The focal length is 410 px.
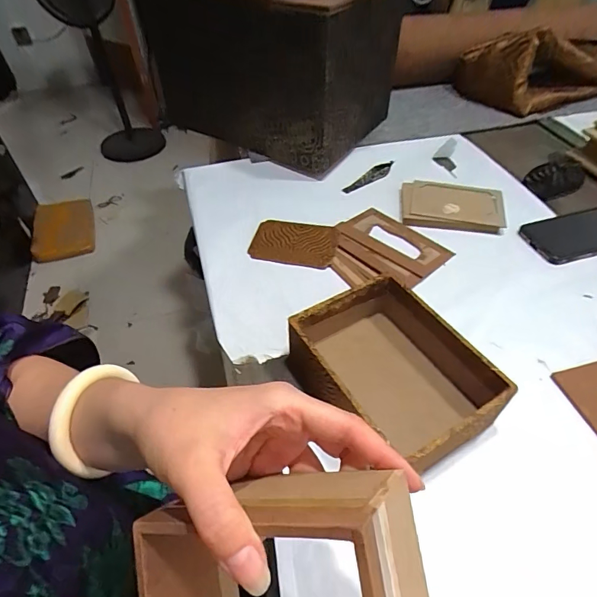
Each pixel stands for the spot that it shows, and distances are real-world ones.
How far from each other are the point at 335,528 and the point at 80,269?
1.769 m

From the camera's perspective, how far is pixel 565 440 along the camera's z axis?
40.6 centimetres

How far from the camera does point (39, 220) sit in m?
1.679

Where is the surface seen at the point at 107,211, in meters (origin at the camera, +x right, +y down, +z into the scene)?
(-0.867, -0.397, 1.852)

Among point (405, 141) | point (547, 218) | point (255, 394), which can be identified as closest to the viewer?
point (255, 394)

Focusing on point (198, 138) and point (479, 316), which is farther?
point (198, 138)

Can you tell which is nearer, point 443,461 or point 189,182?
point 443,461

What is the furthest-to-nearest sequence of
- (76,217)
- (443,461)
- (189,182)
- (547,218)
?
1. (76,217)
2. (189,182)
3. (547,218)
4. (443,461)

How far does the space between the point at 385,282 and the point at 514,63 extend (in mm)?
691

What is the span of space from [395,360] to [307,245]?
223 millimetres

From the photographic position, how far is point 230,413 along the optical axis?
0.736 feet

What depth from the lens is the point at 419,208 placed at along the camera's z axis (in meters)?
0.637

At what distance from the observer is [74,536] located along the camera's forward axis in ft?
0.806

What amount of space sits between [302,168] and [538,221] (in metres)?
0.399

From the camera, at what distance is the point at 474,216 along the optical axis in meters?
0.630

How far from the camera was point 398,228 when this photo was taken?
63.3 cm

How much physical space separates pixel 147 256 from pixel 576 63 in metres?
1.542

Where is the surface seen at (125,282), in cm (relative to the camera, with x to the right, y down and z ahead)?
(-69.9, -6.4, 165.2)

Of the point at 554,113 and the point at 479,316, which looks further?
the point at 554,113

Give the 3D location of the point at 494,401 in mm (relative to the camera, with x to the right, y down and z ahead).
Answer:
(174, 92, 362)

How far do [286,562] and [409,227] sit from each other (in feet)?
1.583

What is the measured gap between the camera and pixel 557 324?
1.644 ft

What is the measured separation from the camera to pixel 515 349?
1.577 feet
